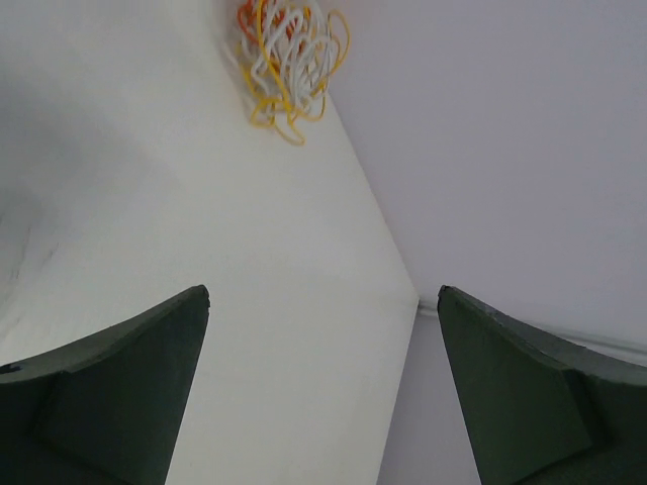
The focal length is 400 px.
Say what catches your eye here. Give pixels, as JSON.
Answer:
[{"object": "cables", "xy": [289, 63]}]

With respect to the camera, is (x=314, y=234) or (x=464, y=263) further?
(x=464, y=263)

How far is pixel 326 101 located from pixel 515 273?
436 millimetres

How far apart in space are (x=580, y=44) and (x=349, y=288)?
32.8 cm

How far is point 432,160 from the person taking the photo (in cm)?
41.4

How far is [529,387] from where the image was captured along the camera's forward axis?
82 millimetres

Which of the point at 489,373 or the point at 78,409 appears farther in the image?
the point at 489,373

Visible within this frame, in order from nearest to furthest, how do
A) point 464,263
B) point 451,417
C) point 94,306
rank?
point 94,306
point 464,263
point 451,417

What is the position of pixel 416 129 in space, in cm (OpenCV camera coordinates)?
(8.6, -11.3, 37.7)

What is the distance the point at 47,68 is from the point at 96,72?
2.1 cm

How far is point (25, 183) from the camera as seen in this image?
0.151 meters

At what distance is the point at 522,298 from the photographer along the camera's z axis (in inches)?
28.54

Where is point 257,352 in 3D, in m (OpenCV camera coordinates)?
(-0.055, 0.083, 0.317)

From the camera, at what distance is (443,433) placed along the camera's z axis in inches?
33.55

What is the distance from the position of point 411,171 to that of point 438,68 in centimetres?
15.5

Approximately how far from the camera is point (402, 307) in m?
0.774

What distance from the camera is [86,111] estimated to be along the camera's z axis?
16.8cm

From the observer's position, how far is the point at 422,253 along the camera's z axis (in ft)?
2.182
